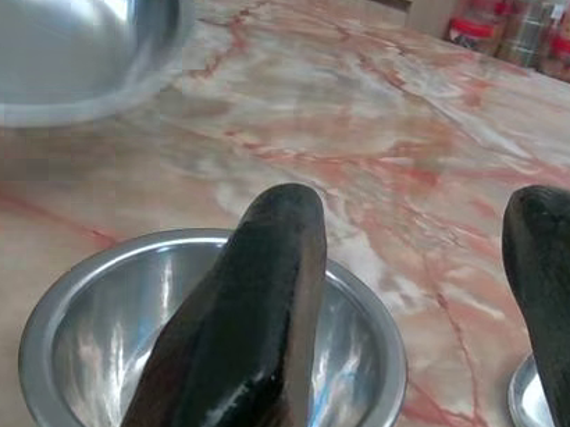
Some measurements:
* **the spoon near (x=537, y=422) observed depth:** 20.4 cm
* **pixel (x=106, y=312) observed depth:** 20.5 cm
* **pixel (x=320, y=209) observed depth:** 9.3 cm
* **pixel (x=142, y=10) observed depth:** 30.1 cm
* **pixel (x=448, y=287) observed depth:** 29.0 cm
